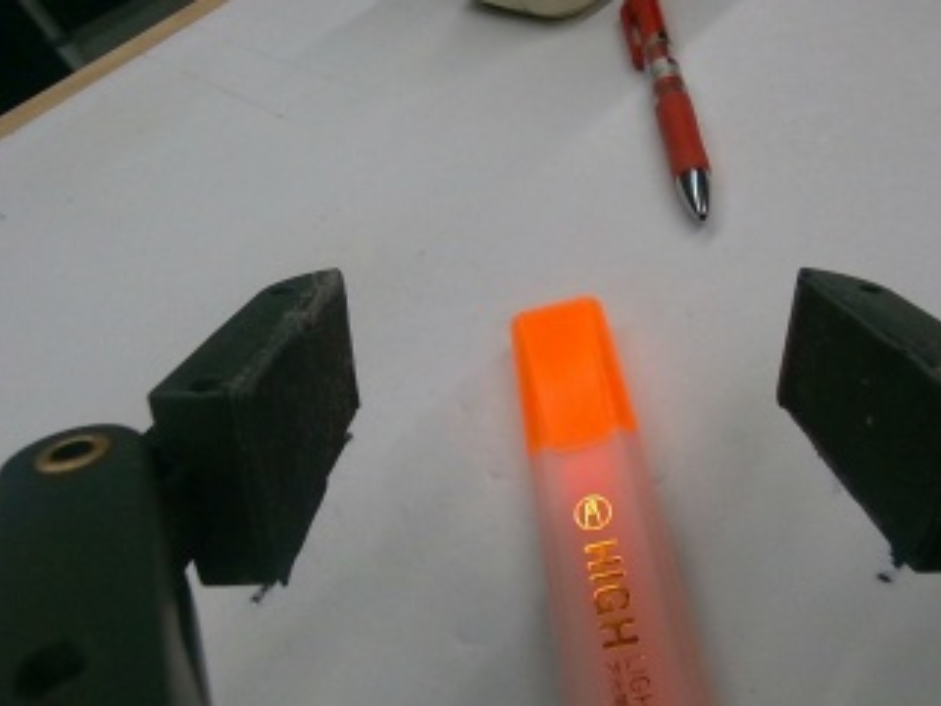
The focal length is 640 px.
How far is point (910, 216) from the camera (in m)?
0.166
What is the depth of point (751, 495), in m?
0.131
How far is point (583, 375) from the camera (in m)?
0.142
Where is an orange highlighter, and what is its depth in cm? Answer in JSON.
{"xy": [589, 486], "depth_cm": 12.5}
